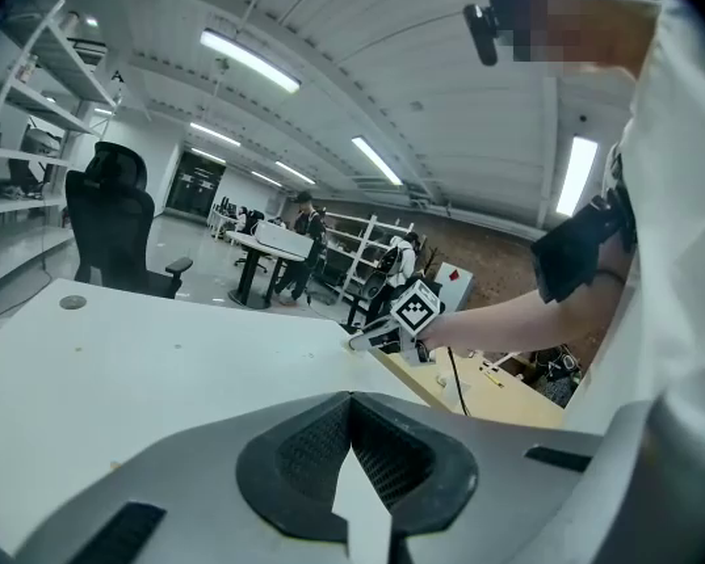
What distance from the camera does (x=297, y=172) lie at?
4.807 metres

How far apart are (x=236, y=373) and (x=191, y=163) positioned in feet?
22.861

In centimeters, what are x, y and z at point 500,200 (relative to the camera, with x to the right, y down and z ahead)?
(242.6, -138.1, 275.9)

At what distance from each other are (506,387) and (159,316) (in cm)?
125.1

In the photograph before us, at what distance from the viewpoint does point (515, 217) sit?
9.619 feet

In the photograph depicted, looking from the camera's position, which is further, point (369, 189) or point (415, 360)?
point (369, 189)

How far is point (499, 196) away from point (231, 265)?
4.753m

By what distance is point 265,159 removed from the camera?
15.141 ft

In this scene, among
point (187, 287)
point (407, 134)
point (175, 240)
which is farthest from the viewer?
point (175, 240)

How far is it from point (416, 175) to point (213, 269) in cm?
364.4

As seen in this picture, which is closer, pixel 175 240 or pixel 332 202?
pixel 175 240

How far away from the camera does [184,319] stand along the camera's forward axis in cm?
33.2

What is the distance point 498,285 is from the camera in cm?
296.5

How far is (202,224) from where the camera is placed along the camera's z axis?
4975 mm

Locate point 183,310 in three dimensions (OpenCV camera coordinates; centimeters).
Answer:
(-37.6, 5.7, 35.7)

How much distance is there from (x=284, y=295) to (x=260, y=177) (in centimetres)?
419.3

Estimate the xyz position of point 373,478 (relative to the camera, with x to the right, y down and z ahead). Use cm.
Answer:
(1.2, 10.2, 7.6)

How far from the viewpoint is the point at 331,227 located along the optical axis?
5164mm

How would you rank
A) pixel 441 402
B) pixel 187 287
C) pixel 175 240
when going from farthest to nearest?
pixel 175 240
pixel 187 287
pixel 441 402

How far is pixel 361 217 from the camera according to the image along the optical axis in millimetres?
4985

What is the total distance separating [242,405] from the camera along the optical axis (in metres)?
0.224

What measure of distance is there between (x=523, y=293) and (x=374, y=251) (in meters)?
2.872

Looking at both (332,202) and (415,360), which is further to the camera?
(332,202)
